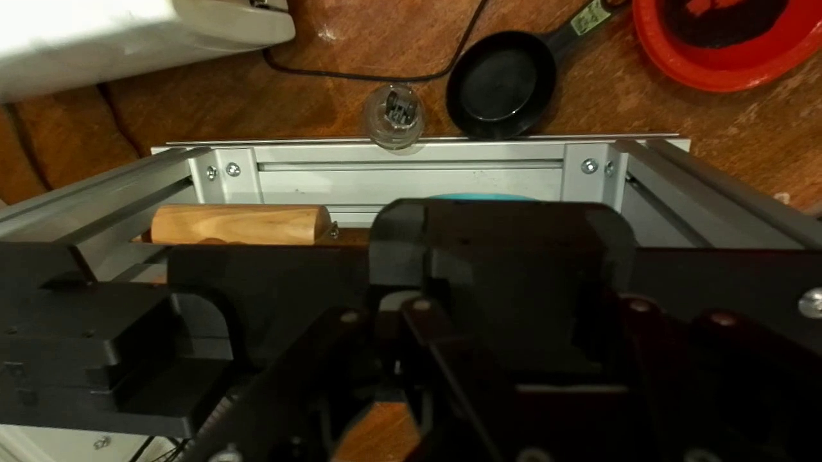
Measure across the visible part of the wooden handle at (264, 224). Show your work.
Physical size ~ 11.9 cm
Edges: (152, 223), (331, 225)
Size in the image = sqrt((331 - 152)**2 + (225 - 223)**2) = 179 px
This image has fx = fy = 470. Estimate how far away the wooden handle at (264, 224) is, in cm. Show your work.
Depth = focal length * physical size / size in the image = 470 * 11.9 / 179 = 31.2 cm
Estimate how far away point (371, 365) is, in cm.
11.6
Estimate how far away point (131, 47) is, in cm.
27.1
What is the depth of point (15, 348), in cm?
17.6
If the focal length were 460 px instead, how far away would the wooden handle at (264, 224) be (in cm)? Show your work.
Depth = focal length * physical size / size in the image = 460 * 11.9 / 179 = 30.6 cm
